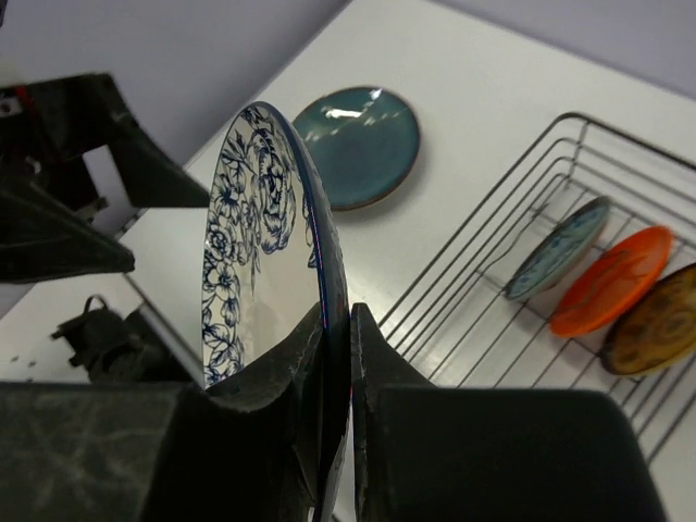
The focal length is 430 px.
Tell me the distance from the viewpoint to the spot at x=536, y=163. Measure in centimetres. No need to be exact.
58 cm
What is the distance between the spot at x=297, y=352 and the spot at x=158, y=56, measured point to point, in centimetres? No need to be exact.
72 cm
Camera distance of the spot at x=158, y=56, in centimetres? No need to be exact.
65 cm
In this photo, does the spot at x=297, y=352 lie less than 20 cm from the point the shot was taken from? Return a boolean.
true
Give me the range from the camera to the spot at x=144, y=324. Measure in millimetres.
640 mm
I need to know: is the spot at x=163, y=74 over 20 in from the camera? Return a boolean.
true
